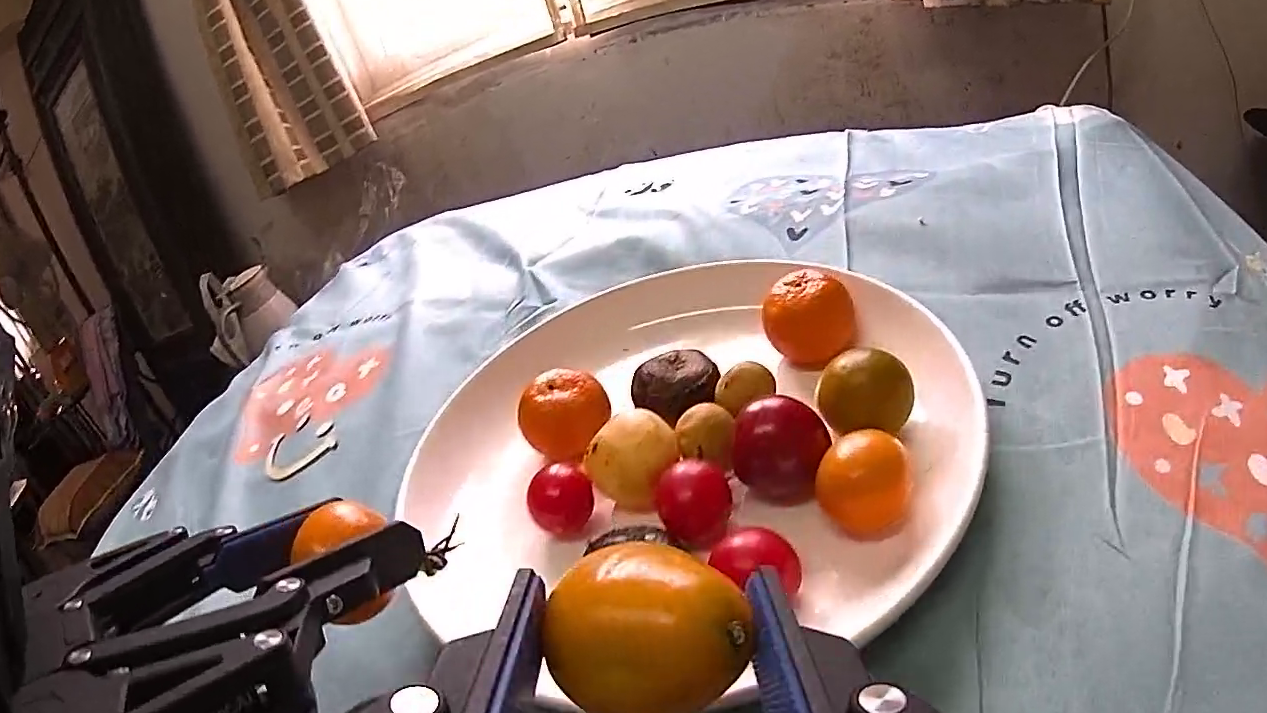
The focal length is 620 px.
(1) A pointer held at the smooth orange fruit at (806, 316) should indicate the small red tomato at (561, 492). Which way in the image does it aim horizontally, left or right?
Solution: Left.
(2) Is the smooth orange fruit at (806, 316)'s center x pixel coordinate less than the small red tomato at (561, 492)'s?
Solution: No.
